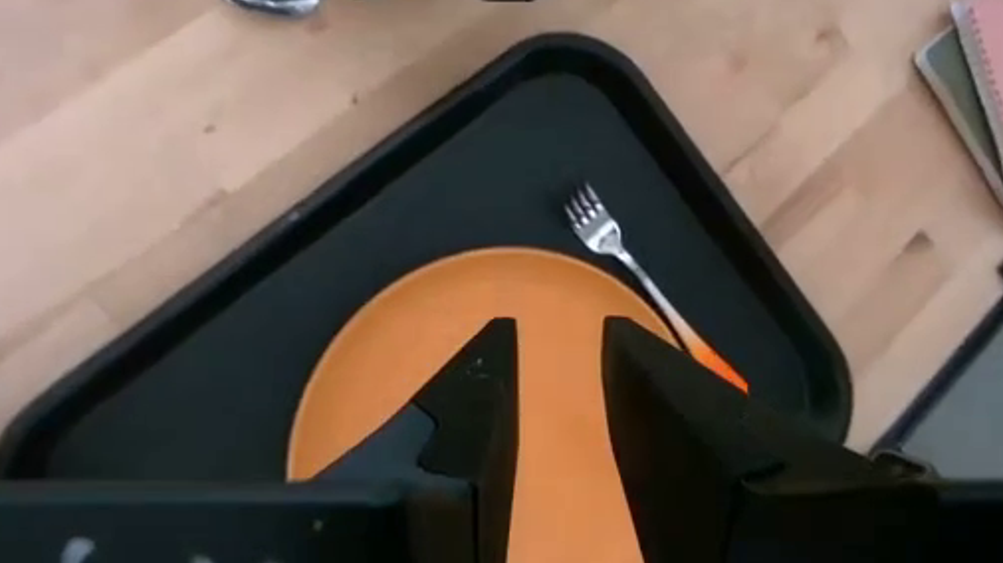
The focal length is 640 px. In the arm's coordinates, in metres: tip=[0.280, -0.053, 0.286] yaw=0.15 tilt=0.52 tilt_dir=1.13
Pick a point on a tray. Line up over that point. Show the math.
Tray: pixel (173, 407)
Where the gripper would land: (379, 306)
Gap right in the picture ≈ -0.108 m
Gap up in the picture ≈ -0.056 m
Picture right, in the arm's axes = (cos(yaw), sin(yaw)) = (cos(0.15), sin(0.15)) = (0.989, 0.149)
Picture up, in the arm's axes = (-sin(yaw), cos(yaw)) = (-0.149, 0.989)
Move = gap right · picture right + gap up · picture up = -0.108 · (0.989, 0.149) + (-0.056) · (-0.149, 0.989) = (-0.098, -0.071) m
Goal = tip + move = (0.280, -0.053) + (-0.098, -0.071) = (0.182, -0.124) m
Distance to move = √((-0.098)² + (-0.071)²) = 0.121 m
Already lined up (within 0.02 m)? 0.121 ≥ 0.02, so no
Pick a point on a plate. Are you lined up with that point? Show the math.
Plate: pixel (530, 284)
Where the gripper would land: (379, 306)
Gap right in the picture ≈ 0.093 m
Gap up in the picture ≈ 0.012 m
Picture right, in the arm's axes = (cos(yaw), sin(yaw)) = (cos(0.15), sin(0.15)) = (0.989, 0.149)
Picture up, in the arm's axes = (-sin(yaw), cos(yaw)) = (-0.149, 0.989)
Move = gap right · picture right + gap up · picture up = 0.093 · (0.989, 0.149) + 0.012 · (-0.149, 0.989) = (0.090, 0.026) m
Goal = tip + move = (0.280, -0.053) + (0.090, 0.026) = (0.370, -0.027) m
Distance to move = √(0.090² + 0.026²) = 0.094 m
Lined up (within 0.02 m)? 0.094 ≥ 0.02, so no
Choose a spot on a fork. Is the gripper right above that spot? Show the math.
Fork: pixel (597, 228)
Where the gripper would land: (379, 306)
Gap right in the picture ≈ 0.145 m
Gap up in the picture ≈ 0.049 m
Picture right, in the arm's axes = (cos(yaw), sin(yaw)) = (cos(0.15), sin(0.15)) = (0.989, 0.149)
Picture up, in the arm's axes = (-sin(yaw), cos(yaw)) = (-0.149, 0.989)
Move = gap right · picture right + gap up · picture up = 0.145 · (0.989, 0.149) + 0.049 · (-0.149, 0.989) = (0.136, 0.070) m
Goal = tip + move = (0.280, -0.053) + (0.136, 0.070) = (0.416, 0.017) m
Distance to move = √(0.136² + 0.070²) = 0.153 m
Lined up (within 0.02 m)? 0.153 ≥ 0.02, so no
